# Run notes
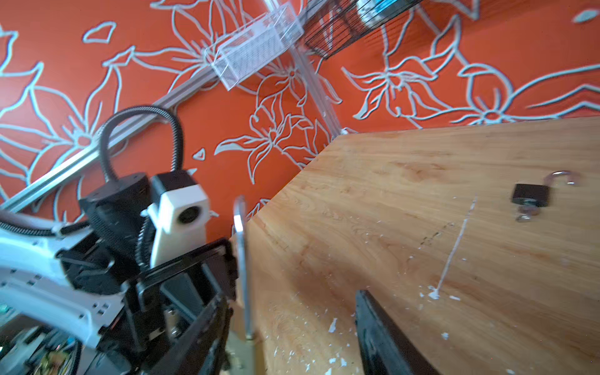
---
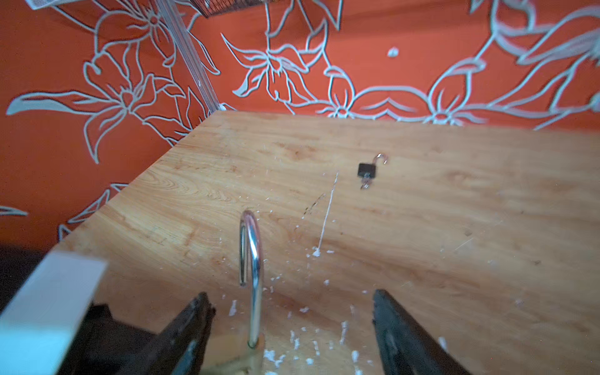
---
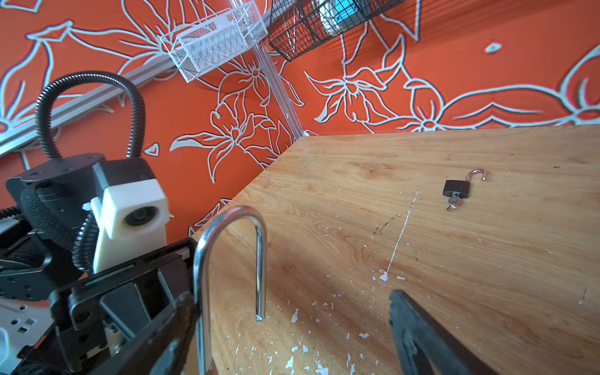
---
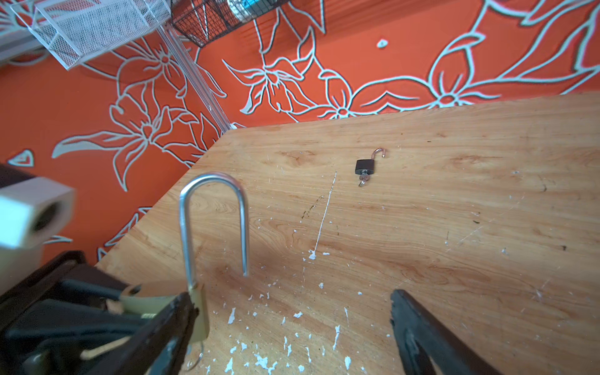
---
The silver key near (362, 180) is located 31 centimetres from the end effector's fingertips.
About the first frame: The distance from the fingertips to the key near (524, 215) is 35 centimetres.
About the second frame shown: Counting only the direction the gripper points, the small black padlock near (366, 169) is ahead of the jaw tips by 31 centimetres.
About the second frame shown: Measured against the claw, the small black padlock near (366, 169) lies right.
